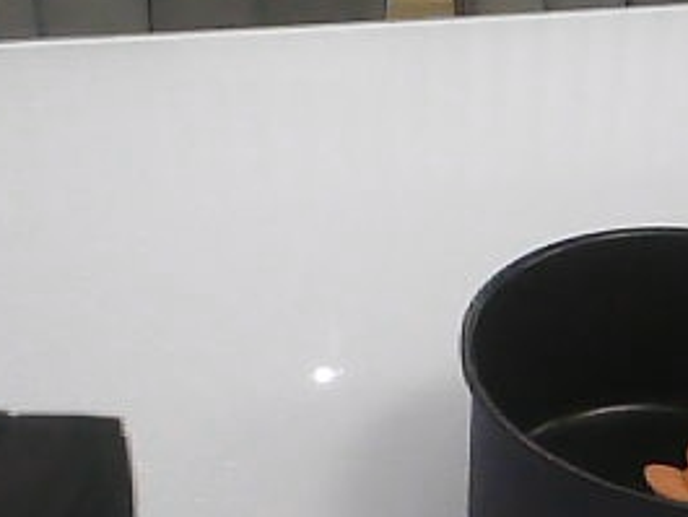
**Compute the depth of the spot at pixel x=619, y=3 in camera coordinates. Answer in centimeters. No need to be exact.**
129 centimeters

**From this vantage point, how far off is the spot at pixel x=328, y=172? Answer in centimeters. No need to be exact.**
74 centimeters

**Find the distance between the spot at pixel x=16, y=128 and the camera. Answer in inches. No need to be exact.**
31 inches

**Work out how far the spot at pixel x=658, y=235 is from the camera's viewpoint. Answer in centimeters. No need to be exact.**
49 centimeters

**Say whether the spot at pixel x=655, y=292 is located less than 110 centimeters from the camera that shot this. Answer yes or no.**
yes

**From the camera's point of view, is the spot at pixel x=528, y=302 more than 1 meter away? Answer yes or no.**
no

